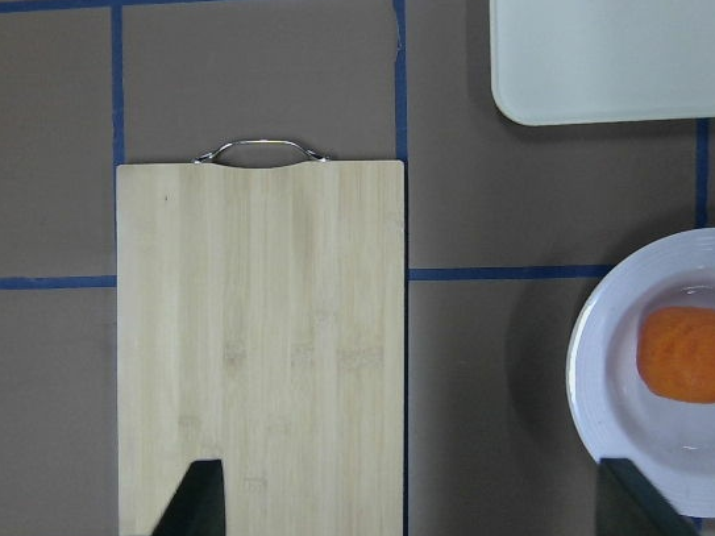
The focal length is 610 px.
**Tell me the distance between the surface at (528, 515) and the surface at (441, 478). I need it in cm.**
roughly 8.1 cm

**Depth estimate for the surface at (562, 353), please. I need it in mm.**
roughly 519 mm

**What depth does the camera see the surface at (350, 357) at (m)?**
roughly 0.515 m

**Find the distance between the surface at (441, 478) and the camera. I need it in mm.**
roughly 528 mm

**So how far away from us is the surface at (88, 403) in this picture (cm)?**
roughly 53.0 cm

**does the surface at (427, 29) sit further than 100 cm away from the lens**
no

